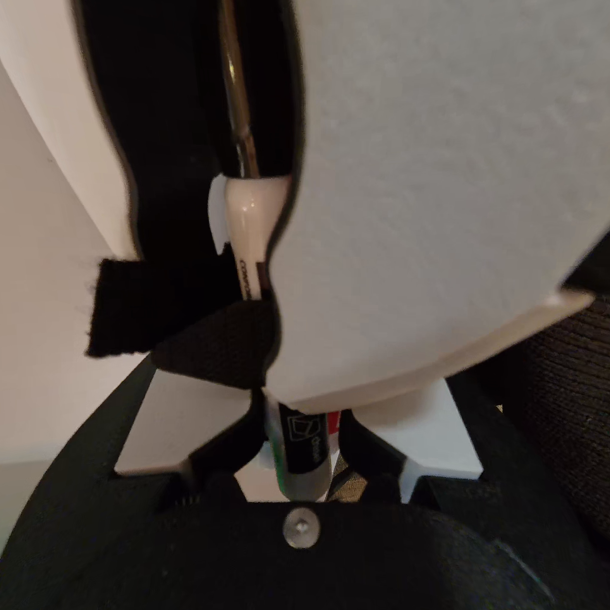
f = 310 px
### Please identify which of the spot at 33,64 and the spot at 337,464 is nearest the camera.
the spot at 33,64

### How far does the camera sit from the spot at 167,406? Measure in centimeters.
7.5 centimetres

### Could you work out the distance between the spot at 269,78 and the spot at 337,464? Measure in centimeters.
22.8 centimetres

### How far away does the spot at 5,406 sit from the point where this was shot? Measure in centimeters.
15.6 centimetres

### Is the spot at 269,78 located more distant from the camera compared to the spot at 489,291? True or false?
true

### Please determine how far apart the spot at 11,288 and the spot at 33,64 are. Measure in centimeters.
13.3 centimetres

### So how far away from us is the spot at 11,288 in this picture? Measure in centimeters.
13.6 centimetres

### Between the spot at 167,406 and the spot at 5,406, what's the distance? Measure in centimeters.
14.5 centimetres

